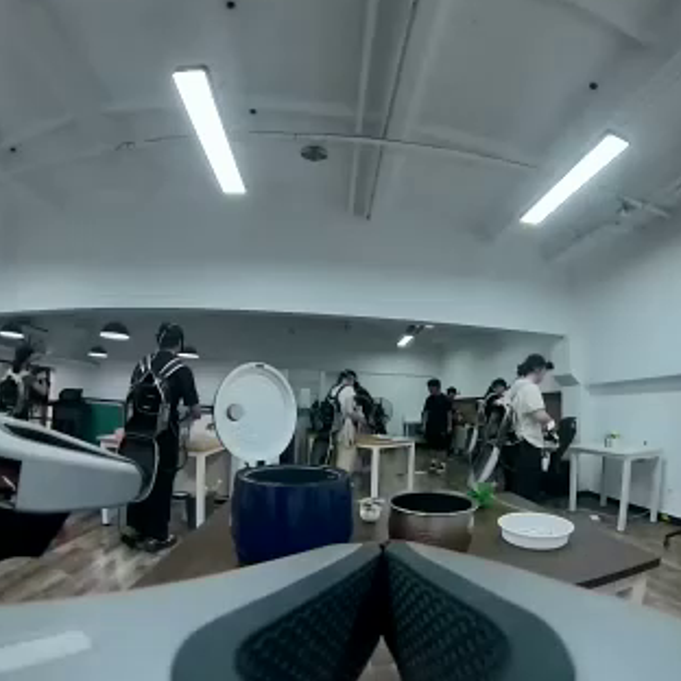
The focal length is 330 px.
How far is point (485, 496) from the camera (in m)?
1.166
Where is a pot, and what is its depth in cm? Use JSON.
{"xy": [420, 516], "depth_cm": 69.2}
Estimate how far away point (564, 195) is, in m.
2.181
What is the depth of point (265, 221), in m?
3.460
